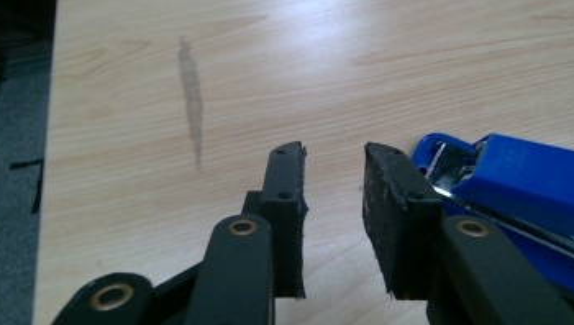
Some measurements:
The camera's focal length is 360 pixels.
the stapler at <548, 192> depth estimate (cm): 10.5
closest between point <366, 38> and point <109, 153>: point <109, 153>
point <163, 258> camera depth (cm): 14.6
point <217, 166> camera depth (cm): 16.7
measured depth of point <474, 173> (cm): 11.7
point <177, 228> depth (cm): 15.3
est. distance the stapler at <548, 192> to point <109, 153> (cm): 18.1
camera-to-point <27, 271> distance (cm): 88.3
